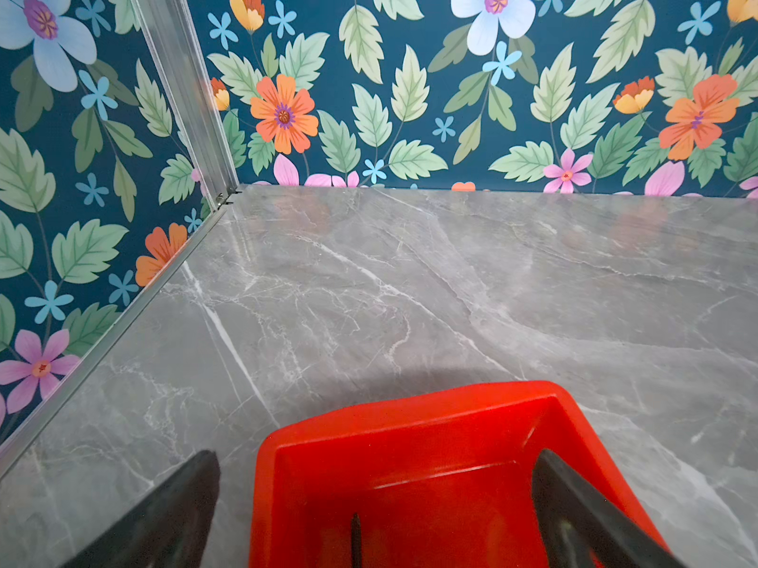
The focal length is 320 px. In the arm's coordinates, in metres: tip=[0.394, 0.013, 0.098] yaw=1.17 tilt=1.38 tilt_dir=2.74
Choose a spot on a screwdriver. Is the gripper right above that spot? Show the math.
Screwdriver: pixel (355, 541)
Spot straight below the gripper: (385, 554)
Offset right in the picture: about -0.014 m
Offset up in the picture: about 0.004 m
Picture right, in the arm's axes = (cos(yaw), sin(yaw)) = (cos(1.17), sin(1.17)) = (0.390, 0.921)
Picture up, in the arm's axes = (-sin(yaw), cos(yaw)) = (-0.921, 0.390)
Move = offset right * picture right + offset up * picture up = -0.014 * (0.390, 0.921) + 0.004 * (-0.921, 0.390) = (-0.009, -0.011) m
Goal = tip + move = (0.394, 0.013) + (-0.009, -0.011) = (0.385, 0.002) m
Length of the move = sqrt((-0.009)^2 + (-0.011)^2) = 0.014 m
Lined up (within 0.02 m)? 0.014 < 0.02, so yes
